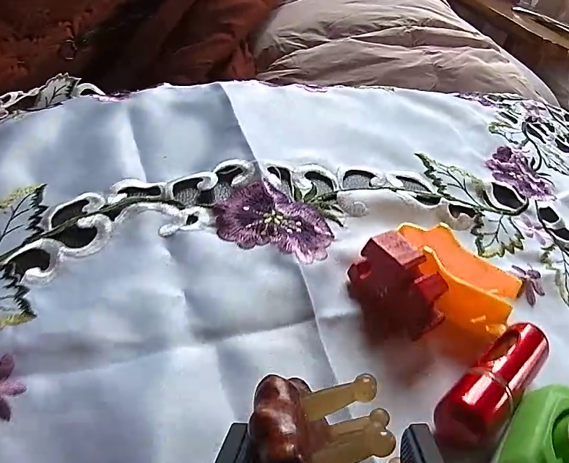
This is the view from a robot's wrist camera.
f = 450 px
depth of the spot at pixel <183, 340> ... 163 millimeters
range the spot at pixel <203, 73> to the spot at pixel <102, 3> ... 169 millimeters
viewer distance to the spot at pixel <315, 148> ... 273 millimeters
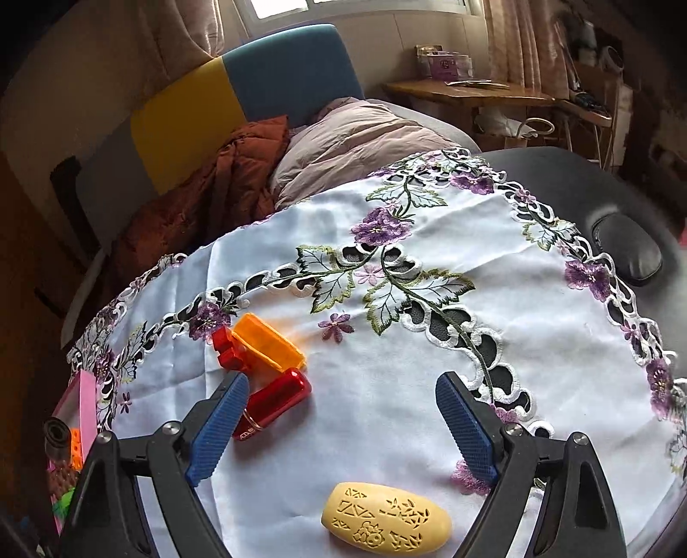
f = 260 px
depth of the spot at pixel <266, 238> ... 313 millimeters
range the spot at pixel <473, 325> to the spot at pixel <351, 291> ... 107 millimeters
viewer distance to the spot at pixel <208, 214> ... 511 millimeters
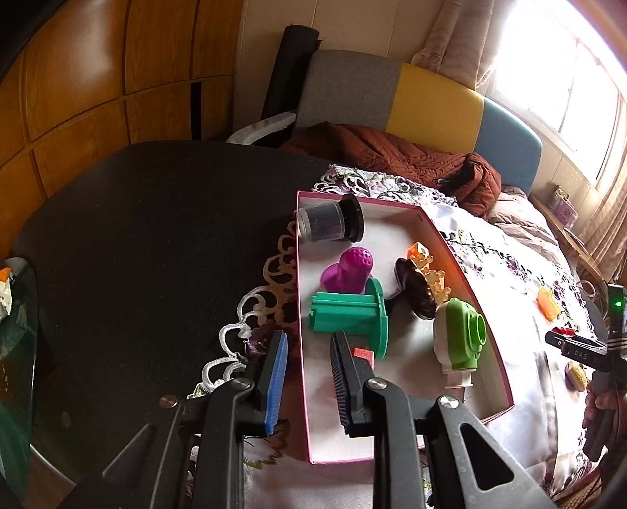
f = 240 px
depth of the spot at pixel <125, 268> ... 222 millimeters
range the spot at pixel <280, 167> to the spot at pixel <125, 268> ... 319 millimeters
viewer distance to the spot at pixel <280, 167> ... 419 millimeters
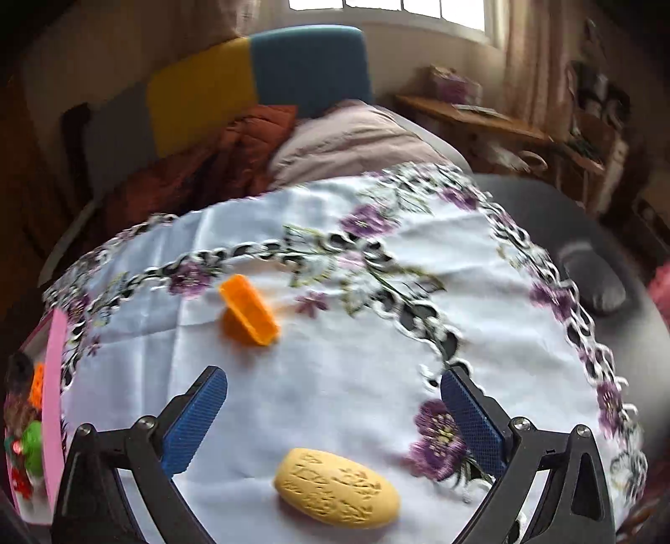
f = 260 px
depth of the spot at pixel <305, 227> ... 287 millimeters
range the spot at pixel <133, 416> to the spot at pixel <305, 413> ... 155 millimeters
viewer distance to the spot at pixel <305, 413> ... 162 millimeters
